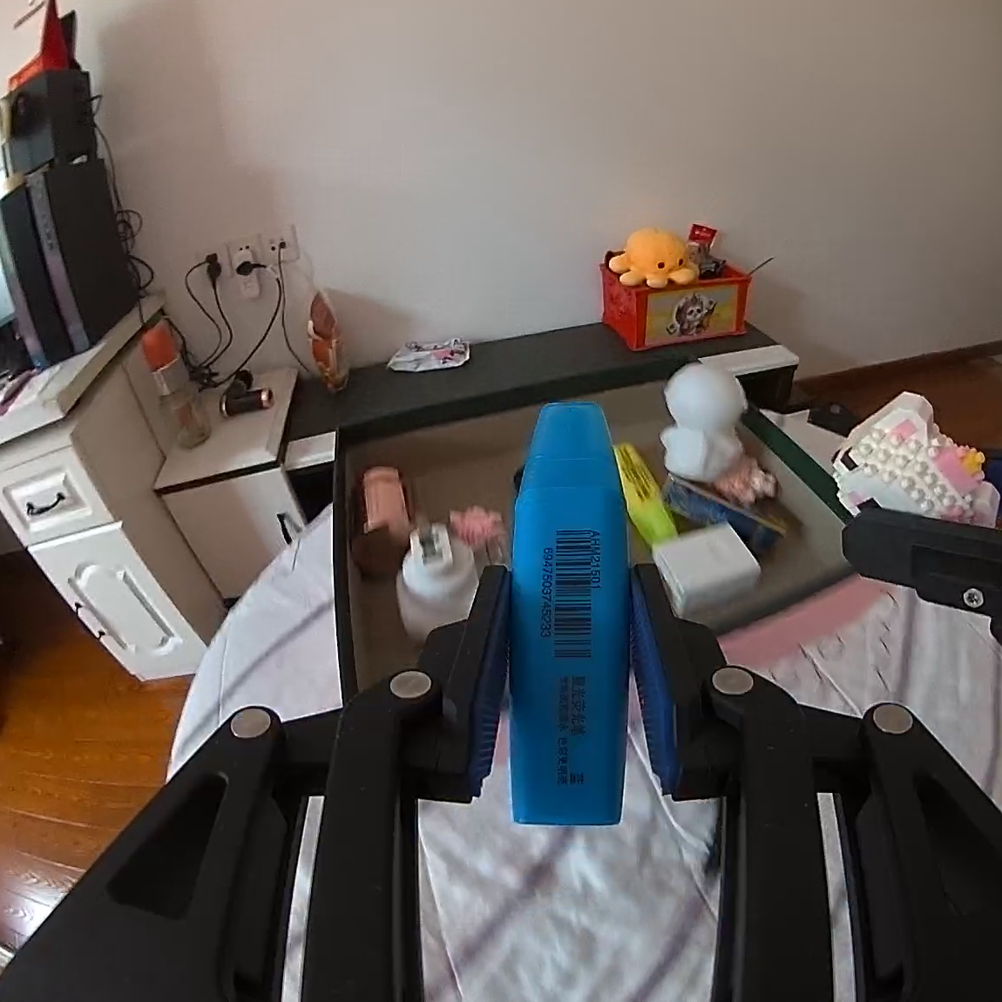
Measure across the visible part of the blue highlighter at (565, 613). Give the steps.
True size ≈ 2.4 cm
Endpoints: (511, 612), (628, 615)
Size in the image = √((628 − 511)² + (615 − 612)²) = 117 px
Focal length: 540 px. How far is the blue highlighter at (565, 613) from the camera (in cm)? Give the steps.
Distance = focal length × true size / size in the image = 540 × 2.4 / 117 = 11.1 cm
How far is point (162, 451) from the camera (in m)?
0.905
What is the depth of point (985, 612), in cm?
8.3
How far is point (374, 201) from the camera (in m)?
1.068
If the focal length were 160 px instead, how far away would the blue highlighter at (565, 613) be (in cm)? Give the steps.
Distance = focal length × true size / size in the image = 160 × 2.4 / 117 = 3.3 cm
